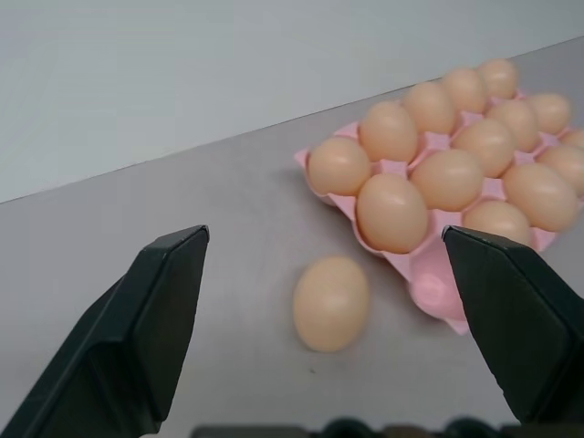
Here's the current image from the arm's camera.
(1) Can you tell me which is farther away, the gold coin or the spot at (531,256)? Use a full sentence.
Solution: I can't see the gold coin here.
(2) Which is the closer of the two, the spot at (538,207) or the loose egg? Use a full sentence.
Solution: Of the two, the spot at (538,207) and the loose egg, the one nearest the camera is the loose egg.
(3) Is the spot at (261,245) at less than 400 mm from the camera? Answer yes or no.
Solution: Yes
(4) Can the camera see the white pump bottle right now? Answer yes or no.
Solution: No
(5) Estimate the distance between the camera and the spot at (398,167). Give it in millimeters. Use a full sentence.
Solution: The camera's distance to the spot at (398,167) comes out to 219 mm.
